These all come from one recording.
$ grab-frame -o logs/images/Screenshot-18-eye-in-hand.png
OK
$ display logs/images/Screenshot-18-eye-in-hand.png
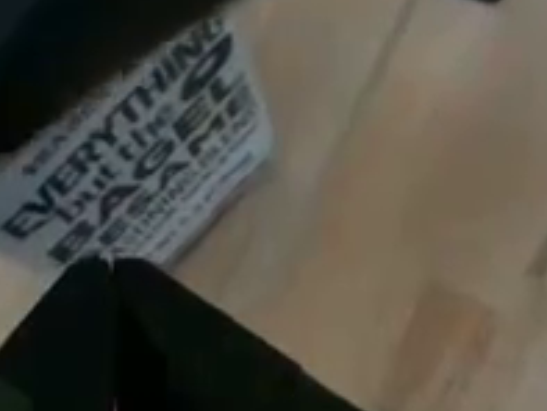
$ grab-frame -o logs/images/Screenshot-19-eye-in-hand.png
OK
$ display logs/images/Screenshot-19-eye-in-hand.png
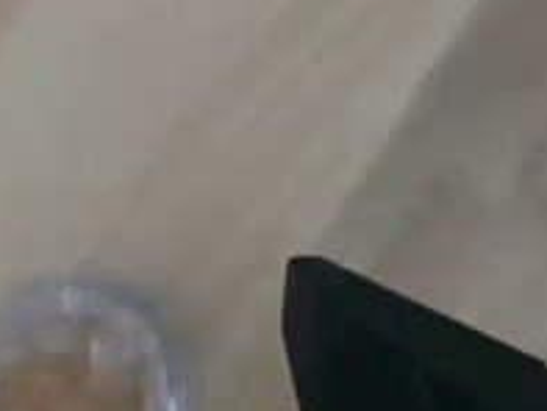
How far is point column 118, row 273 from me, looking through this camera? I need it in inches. 8.0 inches
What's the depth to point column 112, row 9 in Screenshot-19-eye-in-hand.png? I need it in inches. 8.3 inches
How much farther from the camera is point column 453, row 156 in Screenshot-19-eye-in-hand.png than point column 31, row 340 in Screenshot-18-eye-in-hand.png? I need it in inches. 10.9 inches
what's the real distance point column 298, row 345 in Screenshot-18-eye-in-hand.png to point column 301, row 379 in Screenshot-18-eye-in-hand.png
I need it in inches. 8.7 inches
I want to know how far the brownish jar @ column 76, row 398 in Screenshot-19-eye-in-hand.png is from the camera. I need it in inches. 7.7 inches
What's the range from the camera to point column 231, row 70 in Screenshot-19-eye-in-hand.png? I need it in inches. 8.2 inches
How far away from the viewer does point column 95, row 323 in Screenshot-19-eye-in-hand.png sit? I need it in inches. 7.9 inches
